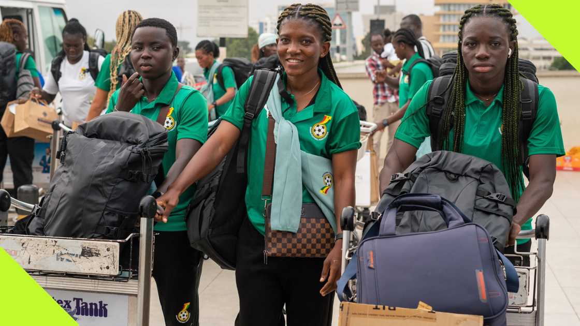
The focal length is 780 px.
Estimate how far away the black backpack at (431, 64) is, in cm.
771.5
